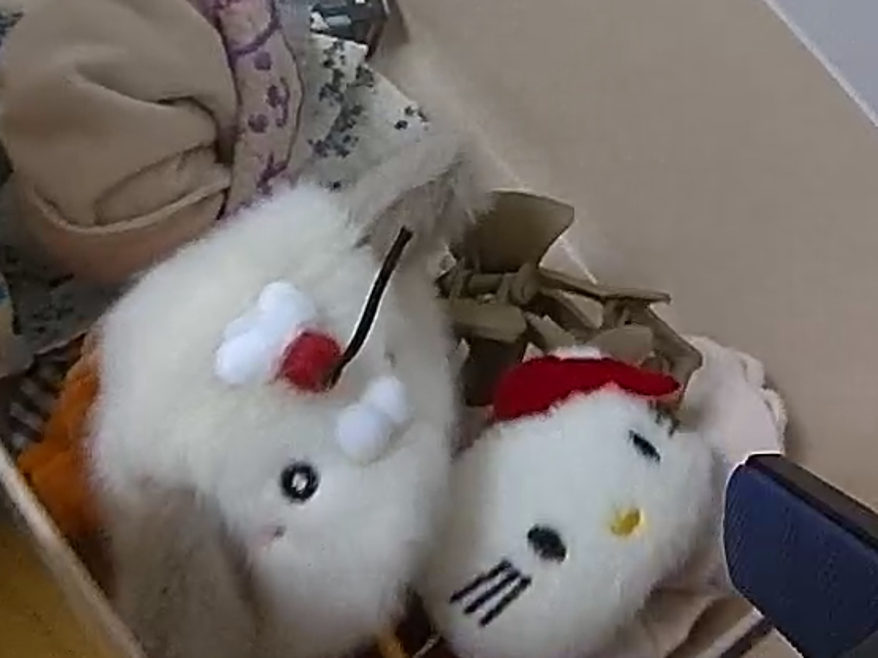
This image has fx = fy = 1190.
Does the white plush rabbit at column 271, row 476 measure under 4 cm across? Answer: Nope
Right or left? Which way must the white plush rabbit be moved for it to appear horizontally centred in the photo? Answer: right
